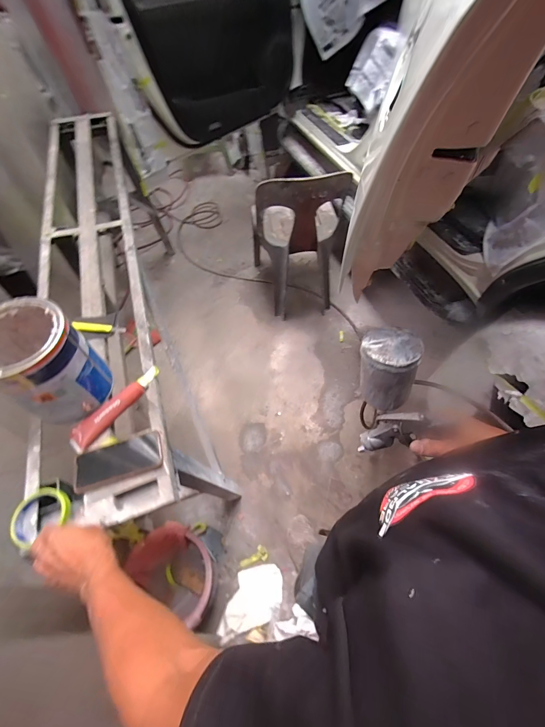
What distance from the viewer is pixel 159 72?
1292 mm

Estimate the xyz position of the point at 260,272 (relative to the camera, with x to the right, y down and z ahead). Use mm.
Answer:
(-73, -589, 2026)

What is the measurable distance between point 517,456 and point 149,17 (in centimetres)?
167.1

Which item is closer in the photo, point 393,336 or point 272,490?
point 393,336

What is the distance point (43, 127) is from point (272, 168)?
5.242 feet

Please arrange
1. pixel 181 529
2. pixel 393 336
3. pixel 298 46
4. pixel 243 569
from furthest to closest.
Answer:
pixel 298 46, pixel 243 569, pixel 181 529, pixel 393 336

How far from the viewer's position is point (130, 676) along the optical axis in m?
0.273

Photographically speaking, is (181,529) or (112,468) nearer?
(112,468)

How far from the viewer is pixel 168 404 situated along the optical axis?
1.631m

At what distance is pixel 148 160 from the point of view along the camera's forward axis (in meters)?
1.524

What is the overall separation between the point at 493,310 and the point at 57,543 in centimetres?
120.8

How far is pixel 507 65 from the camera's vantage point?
10.40 inches

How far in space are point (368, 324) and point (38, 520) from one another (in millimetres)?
1641

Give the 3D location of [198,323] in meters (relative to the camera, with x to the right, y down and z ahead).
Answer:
(-0.439, -0.244, 1.877)

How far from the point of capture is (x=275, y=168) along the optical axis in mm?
2499

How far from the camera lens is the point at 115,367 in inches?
48.19

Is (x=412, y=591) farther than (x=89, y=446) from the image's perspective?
No

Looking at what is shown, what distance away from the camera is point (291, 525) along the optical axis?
1.271 meters

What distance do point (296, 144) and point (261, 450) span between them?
190.5cm

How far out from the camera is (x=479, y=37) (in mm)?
230

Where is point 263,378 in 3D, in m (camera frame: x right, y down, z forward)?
(-0.042, 0.075, 1.619)

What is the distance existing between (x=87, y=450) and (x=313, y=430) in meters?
1.023

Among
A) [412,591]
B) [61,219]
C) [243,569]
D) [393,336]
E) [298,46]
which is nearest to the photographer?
[412,591]
